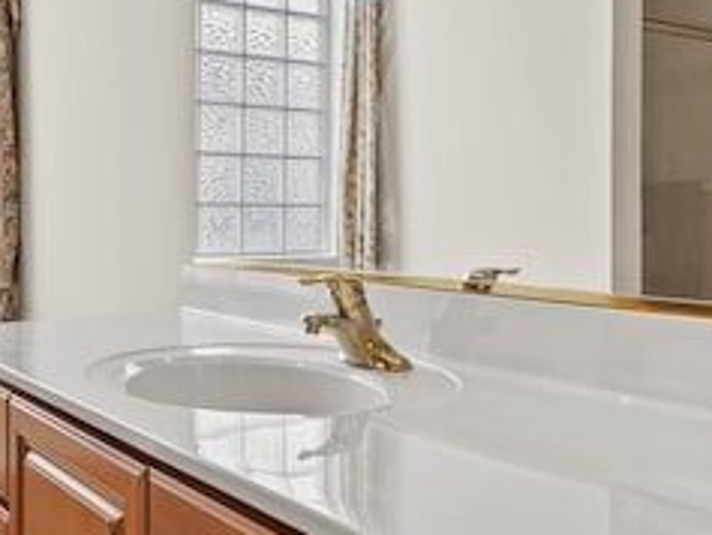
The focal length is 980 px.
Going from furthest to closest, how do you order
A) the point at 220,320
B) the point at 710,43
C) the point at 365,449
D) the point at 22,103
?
1. the point at 22,103
2. the point at 220,320
3. the point at 710,43
4. the point at 365,449

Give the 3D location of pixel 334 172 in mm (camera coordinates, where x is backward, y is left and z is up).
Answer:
(-1720, 38, 163)

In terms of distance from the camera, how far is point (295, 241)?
183cm

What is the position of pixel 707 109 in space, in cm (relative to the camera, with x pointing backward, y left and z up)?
(-112, -39, 17)

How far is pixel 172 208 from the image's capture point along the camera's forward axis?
2.21 m

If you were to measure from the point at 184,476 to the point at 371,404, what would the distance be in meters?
0.42

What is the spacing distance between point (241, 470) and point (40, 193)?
243 centimetres

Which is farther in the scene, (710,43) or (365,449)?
(710,43)

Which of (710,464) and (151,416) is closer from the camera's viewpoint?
(710,464)

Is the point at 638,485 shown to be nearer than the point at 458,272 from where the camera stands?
Yes

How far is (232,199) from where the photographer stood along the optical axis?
2.01 metres

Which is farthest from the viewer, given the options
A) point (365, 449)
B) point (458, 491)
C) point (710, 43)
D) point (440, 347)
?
point (440, 347)

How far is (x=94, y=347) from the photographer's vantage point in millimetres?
1554

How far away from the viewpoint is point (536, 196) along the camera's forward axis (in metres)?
1.34

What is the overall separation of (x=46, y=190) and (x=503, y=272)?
2006 mm

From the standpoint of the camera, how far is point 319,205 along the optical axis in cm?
175

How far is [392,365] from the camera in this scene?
1.39 metres

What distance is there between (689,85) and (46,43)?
230 centimetres

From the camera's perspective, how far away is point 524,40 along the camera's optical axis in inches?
53.9

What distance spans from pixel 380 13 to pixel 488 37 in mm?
268

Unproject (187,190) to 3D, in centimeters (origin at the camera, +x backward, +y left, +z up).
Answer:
(-214, 37, 16)

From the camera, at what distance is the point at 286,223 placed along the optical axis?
1850 millimetres

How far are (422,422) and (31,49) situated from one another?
2.48 m
